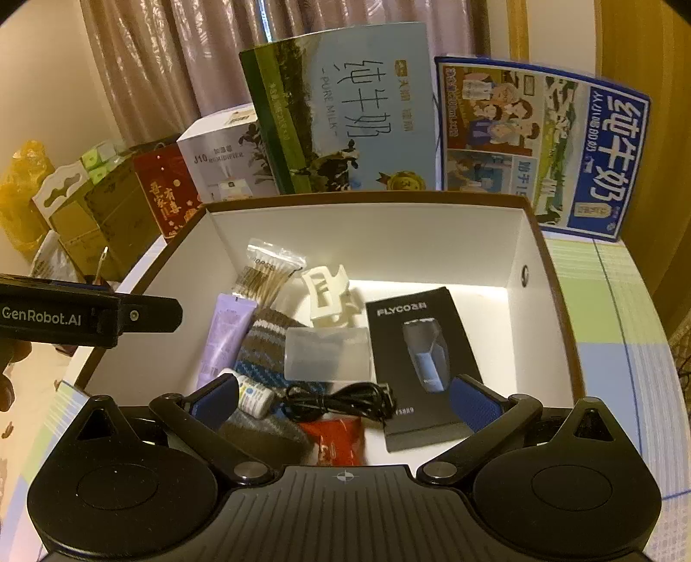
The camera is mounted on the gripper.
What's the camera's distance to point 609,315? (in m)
0.274
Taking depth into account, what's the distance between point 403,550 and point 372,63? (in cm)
35.3
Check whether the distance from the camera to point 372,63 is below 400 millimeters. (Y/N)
Y
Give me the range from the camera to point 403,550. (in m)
0.037
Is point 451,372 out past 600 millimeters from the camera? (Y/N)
N
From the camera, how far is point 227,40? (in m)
0.936
